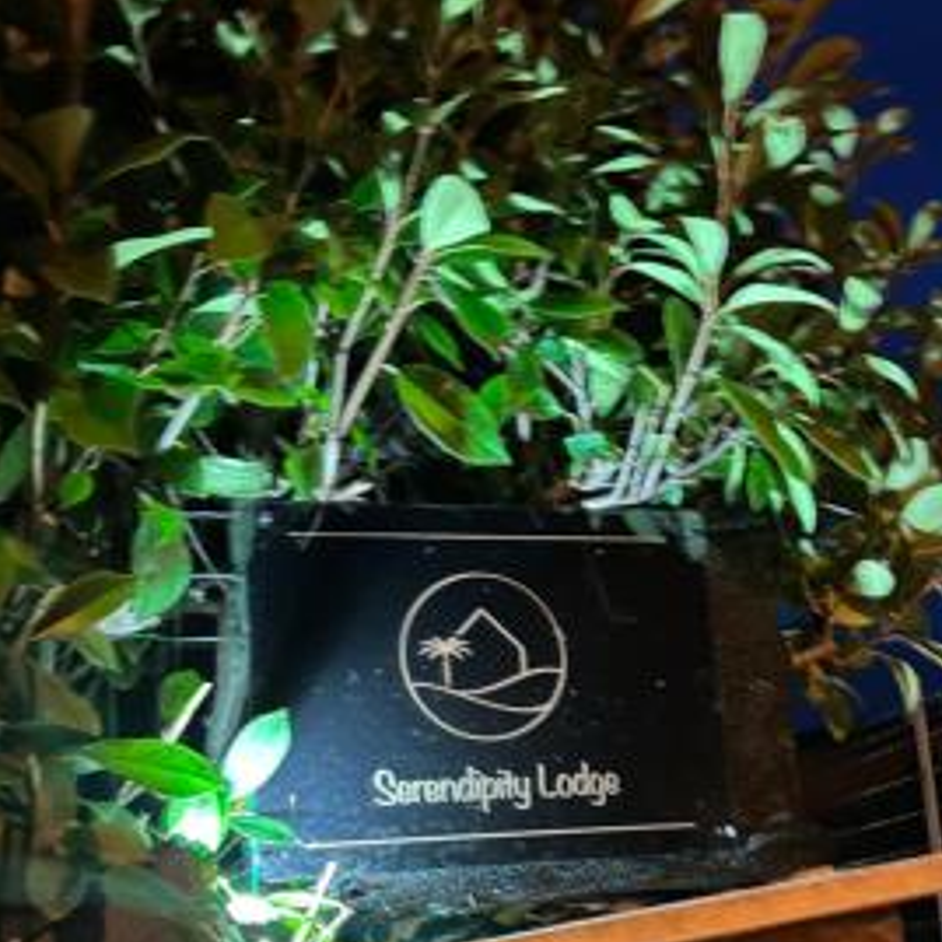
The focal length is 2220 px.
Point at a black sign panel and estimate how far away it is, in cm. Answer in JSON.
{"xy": [488, 688], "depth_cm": 177.2}
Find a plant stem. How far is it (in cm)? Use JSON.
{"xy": [369, 302], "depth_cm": 167.0}
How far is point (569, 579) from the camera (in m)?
1.811
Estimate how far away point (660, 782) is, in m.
1.802
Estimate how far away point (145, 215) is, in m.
1.608
